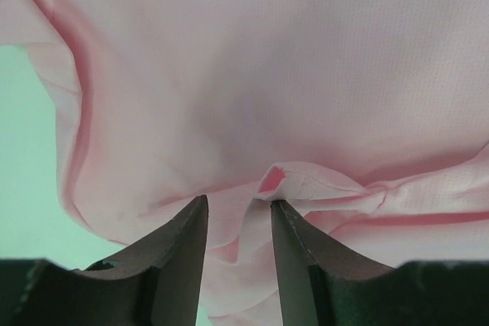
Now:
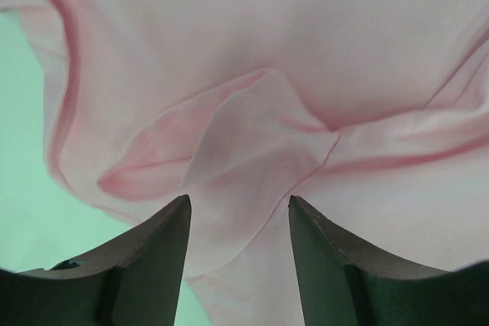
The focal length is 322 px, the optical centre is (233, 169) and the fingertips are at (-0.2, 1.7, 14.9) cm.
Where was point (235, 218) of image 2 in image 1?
[265, 261]
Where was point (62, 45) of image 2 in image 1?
[74, 79]
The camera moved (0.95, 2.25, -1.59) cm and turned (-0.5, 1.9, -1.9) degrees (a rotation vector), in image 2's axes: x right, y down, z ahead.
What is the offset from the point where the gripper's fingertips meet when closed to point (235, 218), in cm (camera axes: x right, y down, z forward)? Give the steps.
Same point in image 1: (265, 261)
Lens distortion: small
With the camera's turn undone = (265, 261) rotated by (0.5, -1.9, 1.9) degrees = (251, 259)
Shift in y = 259 - 218 = 41 px
Pixels from centre = 259 - 169 = 90 px
Depth = (focal length × move down - pixels from centre × move ahead) / shift = (322 × 2.25 - 90 × (-1.59)) / 41 = (724.5 - (-143.1)) / 41 = 867.6 / 41 = 21.2 cm
Right of the camera = (x - centre x) × depth / focal length = (235 - 233) × 21.2 / 322 = 0.1 cm
Down from the camera = (y - centre y) × depth / focal length = (218 - 169) × 21.2 / 322 = 3.2 cm
Offset = (right, down, depth) - fingertips = (0.1, 3.2, 21.2) - (-0.2, 1.7, 14.9) = (0.3, 1.5, 6.3) cm
If I closed now, would that point be between the fingertips? no
